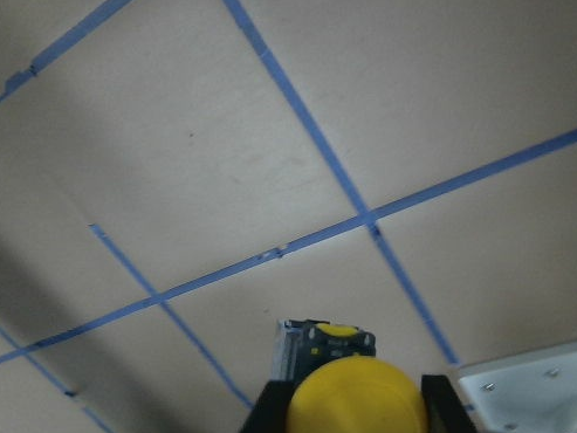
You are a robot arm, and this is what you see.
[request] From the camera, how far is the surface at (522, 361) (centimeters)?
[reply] ~49.2 centimeters
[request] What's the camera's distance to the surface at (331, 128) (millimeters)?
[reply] ~412 millimeters
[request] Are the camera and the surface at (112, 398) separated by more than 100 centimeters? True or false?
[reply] false
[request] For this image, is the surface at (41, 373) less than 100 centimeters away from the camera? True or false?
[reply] true
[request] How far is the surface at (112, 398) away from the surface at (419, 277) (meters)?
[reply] ~0.444 meters
